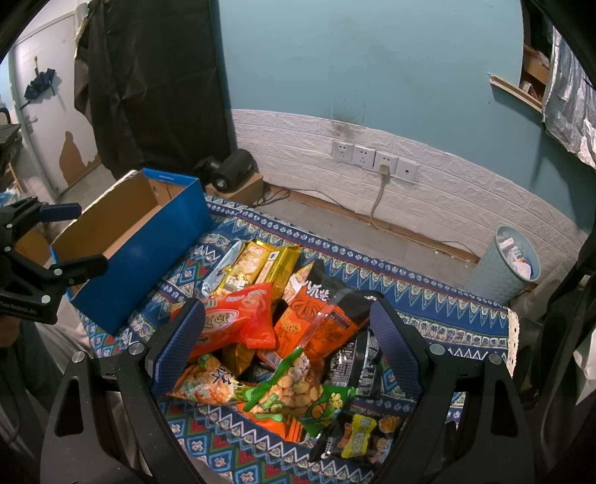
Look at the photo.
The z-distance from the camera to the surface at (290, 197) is 43 in.
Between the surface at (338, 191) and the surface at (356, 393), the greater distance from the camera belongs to the surface at (338, 191).
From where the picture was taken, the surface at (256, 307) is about 10 in away.
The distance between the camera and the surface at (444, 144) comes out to 23 in.
